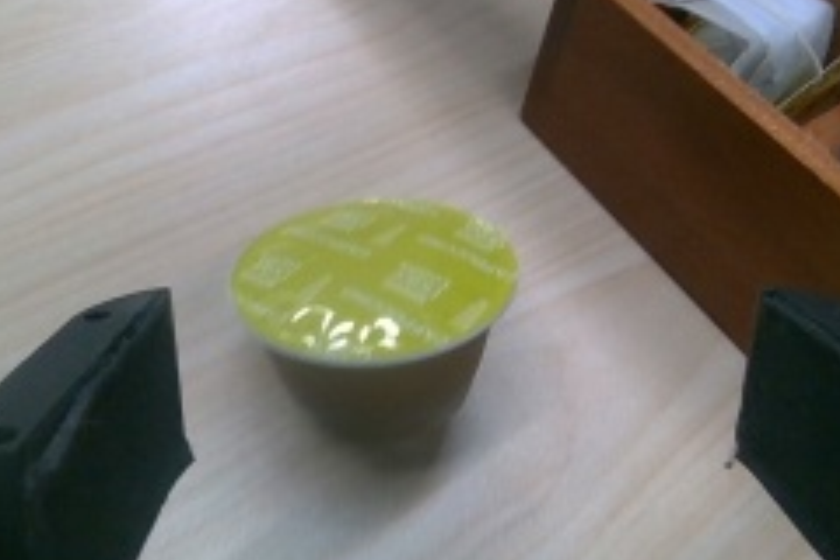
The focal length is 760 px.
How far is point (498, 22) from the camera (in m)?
0.233
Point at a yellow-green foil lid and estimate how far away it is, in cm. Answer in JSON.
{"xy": [376, 278], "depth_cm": 13.8}
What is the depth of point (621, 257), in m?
0.190
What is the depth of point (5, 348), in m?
0.163
